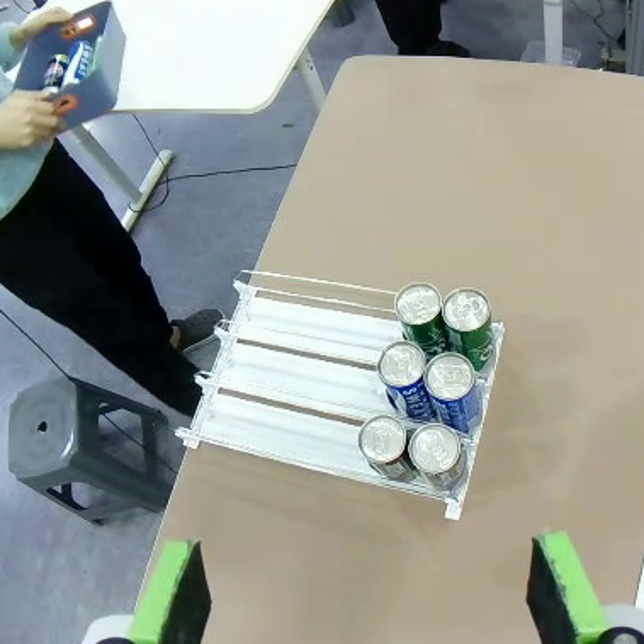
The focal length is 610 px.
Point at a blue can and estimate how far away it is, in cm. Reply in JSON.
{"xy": [452, 378], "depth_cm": 61.0}
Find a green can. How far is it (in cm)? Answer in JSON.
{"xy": [418, 303], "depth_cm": 65.3}
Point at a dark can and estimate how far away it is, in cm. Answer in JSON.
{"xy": [403, 362], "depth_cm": 62.9}
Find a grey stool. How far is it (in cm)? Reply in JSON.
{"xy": [55, 447], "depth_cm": 140.5}
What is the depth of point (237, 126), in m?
2.33
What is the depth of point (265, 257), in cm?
89.7
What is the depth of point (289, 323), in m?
0.84
